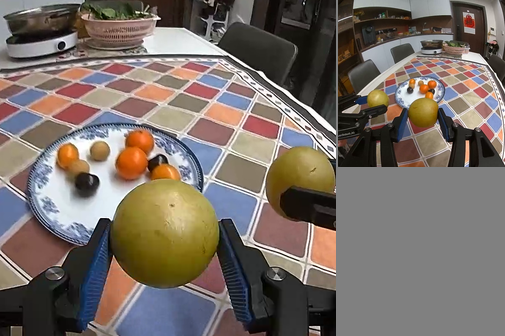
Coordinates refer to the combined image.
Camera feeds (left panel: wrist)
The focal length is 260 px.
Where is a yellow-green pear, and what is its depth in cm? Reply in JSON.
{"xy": [165, 232], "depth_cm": 9.2}
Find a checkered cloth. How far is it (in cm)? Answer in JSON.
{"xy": [210, 134], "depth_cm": 42.5}
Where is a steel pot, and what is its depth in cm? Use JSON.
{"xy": [42, 21], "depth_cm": 62.6}
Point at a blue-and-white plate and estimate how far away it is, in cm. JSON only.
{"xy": [53, 192], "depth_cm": 28.8}
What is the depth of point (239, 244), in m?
0.094
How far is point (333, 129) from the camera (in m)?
0.494
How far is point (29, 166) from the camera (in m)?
0.328
